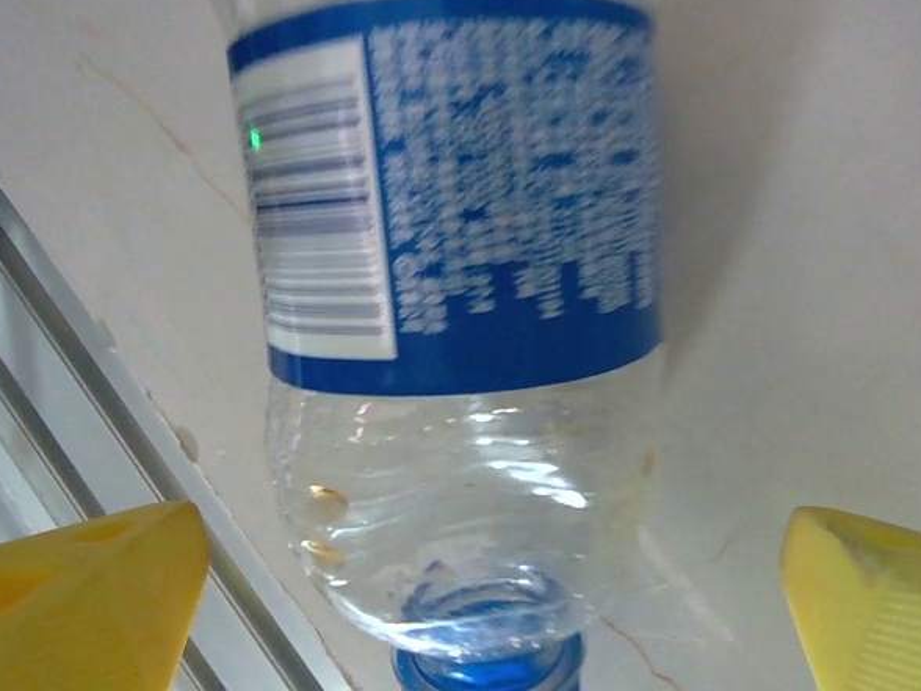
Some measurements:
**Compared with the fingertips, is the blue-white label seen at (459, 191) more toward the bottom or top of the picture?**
top

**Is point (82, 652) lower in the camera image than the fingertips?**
yes

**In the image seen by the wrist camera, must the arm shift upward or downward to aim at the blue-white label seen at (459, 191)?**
up

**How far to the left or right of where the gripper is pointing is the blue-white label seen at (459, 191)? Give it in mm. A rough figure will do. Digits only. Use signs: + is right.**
-4

